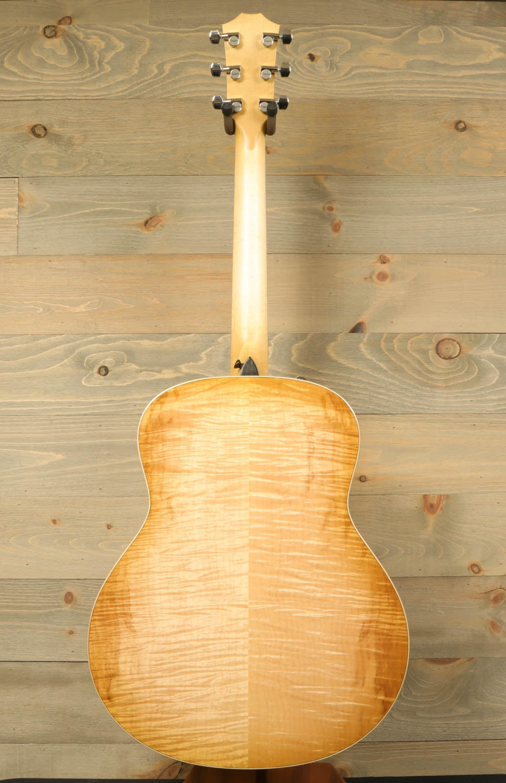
In this image, the depth of the guitar neck is roughly one hundred five centimetres.
The distance from the camera to the acoustic guitar is ninety-three centimetres.
The z-distance from the camera to the headstock is one hundred eight centimetres.
Out of the point at 25,620 and the point at 251,584, closest to the camera is the point at 251,584.
